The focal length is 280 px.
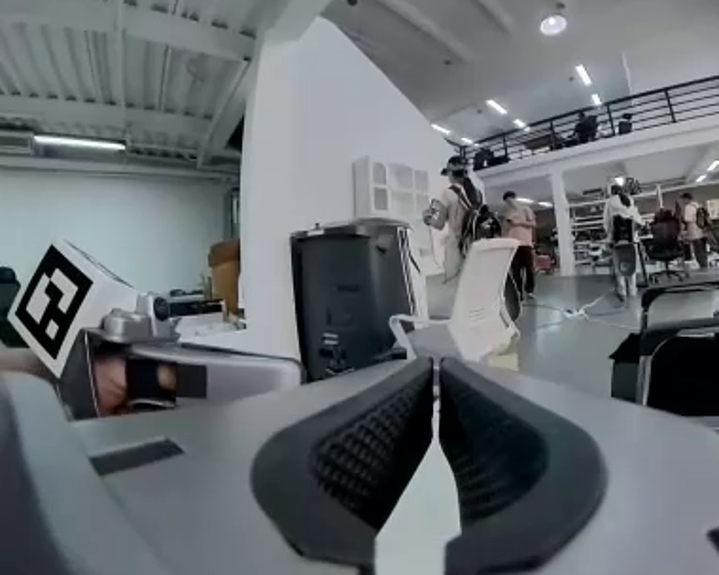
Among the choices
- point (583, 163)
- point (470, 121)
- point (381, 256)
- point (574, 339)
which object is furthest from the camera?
point (470, 121)

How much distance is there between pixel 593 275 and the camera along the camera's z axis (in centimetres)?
417.4

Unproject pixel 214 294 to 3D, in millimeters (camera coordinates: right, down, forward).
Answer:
(-1358, 94, 2741)

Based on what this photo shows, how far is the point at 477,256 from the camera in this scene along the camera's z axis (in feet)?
3.322

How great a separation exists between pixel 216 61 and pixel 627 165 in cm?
648.7

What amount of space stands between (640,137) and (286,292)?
583.1cm

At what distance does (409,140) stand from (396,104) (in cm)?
51.8

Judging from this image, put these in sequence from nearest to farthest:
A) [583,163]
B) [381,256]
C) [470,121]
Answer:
[381,256] → [583,163] → [470,121]

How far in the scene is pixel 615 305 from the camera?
7.920 feet

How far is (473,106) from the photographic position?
251.44 inches

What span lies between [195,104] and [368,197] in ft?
7.439

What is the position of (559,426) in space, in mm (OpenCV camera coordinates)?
(47, 38, 60)

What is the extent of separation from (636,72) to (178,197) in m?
8.716

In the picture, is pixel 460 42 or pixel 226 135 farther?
pixel 460 42

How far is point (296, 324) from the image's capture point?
5.775ft

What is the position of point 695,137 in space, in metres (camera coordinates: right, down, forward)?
(5.410, -2.239, 2.189)

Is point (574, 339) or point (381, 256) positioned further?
point (574, 339)

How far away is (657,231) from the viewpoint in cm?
282.9

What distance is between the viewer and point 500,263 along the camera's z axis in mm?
1174

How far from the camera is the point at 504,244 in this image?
1.105 meters

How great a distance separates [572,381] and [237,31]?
337.9 cm

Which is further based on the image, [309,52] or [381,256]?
[309,52]

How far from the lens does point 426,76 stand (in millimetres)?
5825
